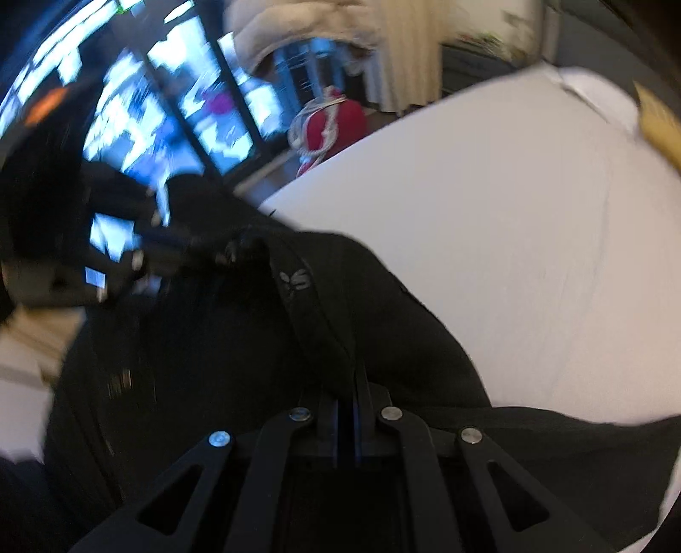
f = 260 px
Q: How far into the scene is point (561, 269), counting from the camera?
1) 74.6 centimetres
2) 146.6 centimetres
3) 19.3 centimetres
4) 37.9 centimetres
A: 3
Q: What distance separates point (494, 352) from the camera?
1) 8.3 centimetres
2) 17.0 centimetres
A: 2
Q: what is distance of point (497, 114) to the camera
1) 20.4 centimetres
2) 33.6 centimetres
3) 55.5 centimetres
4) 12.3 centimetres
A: 2
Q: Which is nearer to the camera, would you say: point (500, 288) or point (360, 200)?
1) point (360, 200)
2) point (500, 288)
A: 2
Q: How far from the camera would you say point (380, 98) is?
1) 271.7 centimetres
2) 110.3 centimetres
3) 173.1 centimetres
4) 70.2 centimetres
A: 2
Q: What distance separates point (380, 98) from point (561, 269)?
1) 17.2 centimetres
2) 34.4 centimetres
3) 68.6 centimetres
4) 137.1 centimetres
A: 4
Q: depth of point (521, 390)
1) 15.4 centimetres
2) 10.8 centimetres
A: 1
